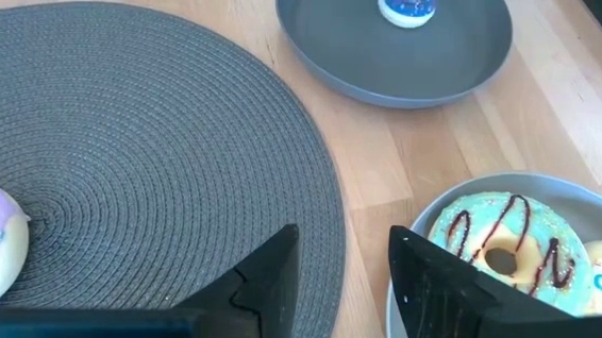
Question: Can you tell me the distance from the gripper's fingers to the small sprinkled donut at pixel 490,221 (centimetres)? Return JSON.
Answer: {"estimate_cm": 12.1}

